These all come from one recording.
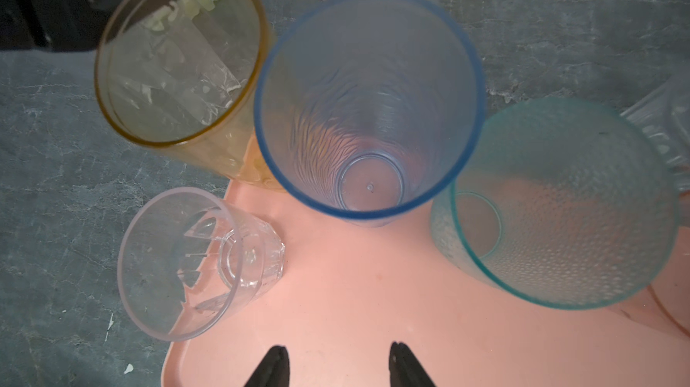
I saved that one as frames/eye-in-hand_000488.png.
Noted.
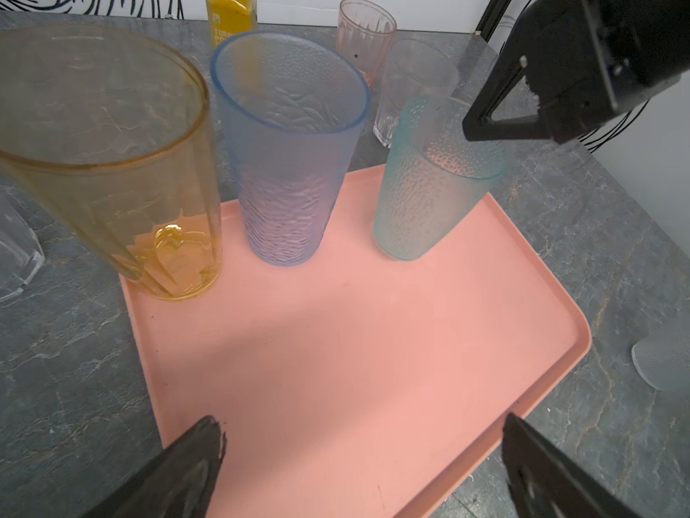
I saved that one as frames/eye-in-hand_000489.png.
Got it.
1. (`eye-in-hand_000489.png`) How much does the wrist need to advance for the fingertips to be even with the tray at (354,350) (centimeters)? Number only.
12.3
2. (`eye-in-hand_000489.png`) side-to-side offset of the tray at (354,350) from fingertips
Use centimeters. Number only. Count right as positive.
-0.4
